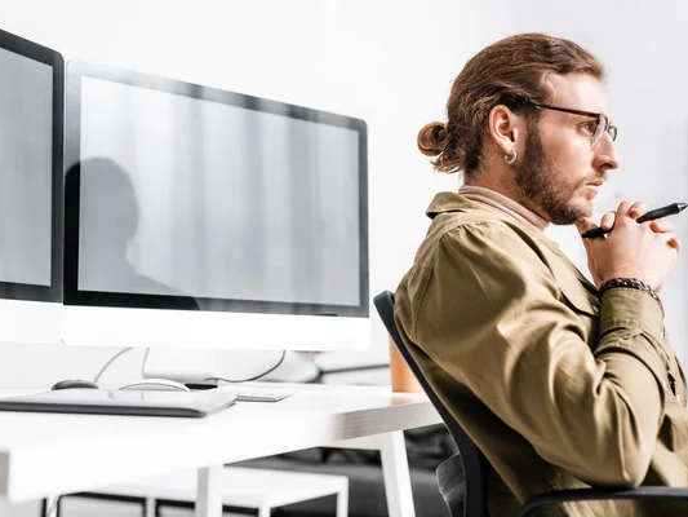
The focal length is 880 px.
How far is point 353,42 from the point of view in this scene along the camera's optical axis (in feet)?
10.5

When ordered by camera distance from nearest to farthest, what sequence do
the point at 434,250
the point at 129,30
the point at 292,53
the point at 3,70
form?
the point at 434,250, the point at 3,70, the point at 129,30, the point at 292,53

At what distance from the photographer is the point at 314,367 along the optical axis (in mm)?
2957

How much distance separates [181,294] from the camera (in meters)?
1.44

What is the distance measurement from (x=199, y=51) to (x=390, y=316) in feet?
5.43

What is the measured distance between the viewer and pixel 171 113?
1485 mm

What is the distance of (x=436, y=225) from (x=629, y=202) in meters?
0.30

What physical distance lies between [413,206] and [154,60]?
1.26 meters

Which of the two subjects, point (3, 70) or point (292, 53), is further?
point (292, 53)

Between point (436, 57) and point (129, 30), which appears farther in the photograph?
point (436, 57)

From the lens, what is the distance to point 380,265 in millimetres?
3215

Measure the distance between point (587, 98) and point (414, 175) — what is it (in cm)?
201

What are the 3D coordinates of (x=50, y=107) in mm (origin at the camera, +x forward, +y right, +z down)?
(1341, -448, -230)

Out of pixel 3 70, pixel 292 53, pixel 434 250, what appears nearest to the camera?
pixel 434 250

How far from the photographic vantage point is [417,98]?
11.1ft

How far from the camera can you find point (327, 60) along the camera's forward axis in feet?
10.1

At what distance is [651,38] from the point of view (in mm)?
3823

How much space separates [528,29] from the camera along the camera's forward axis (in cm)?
379

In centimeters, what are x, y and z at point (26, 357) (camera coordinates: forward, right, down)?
(202, -73, 23)

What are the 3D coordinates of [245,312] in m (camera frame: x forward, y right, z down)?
(1.51, -0.17, 0.09)

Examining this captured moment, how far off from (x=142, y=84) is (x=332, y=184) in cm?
41

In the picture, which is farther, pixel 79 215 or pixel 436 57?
pixel 436 57

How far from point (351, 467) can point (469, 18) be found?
6.34 ft
